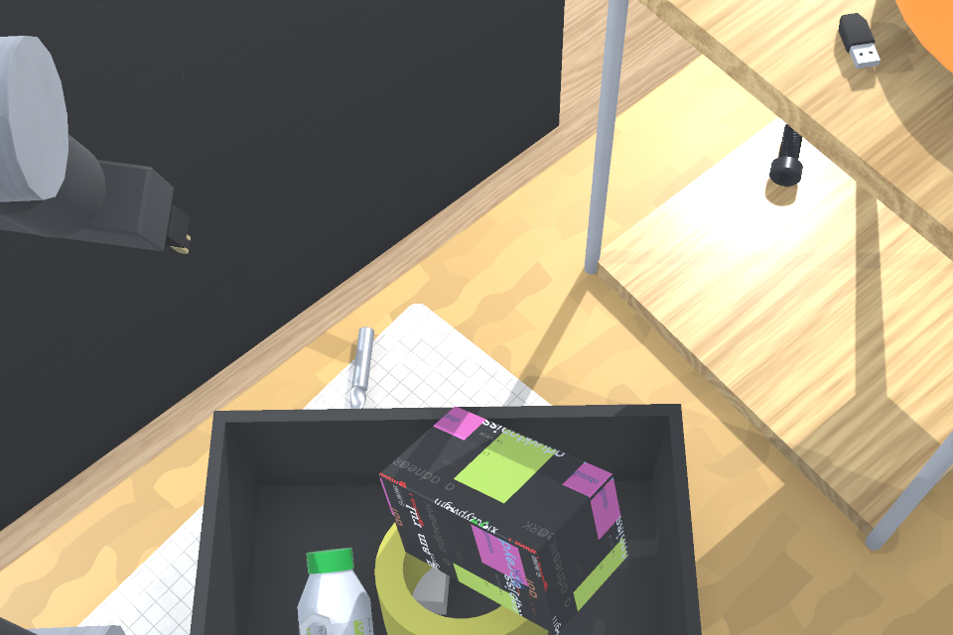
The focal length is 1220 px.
Question: Estimate depth: the bottle at (335, 594). Roughly is fine.
Answer: ~77 cm.

Question: Does the spot at (196, 189) lie beyond 80 cm of the camera? True or false?
Answer: True.

Question: If you measured straight from the USB stick at (858, 40) to the bottle at (335, 594) with a ruler, what would you get? Roughly is fine.
Answer: ~45 cm.

Question: For this image, determine the depth of the USB stick at (858, 40). Roughly is fine.
Answer: ~63 cm.

Question: Tell me the distance from the viewpoint to the box at (507, 516). Roughly is fine.
Answer: ~68 cm.

Question: closer one? the spot at (291, 547) / the spot at (944, 222)
Answer: The spot at (944, 222).

Question: Please tell me the depth of the bolt at (787, 160) as seen from the camera. Roughly is fine.
Answer: ~96 cm.

Question: Measure the box at (507, 516) to the bolt at (787, 160), straight line. Roughly is fine.
Answer: ~43 cm.

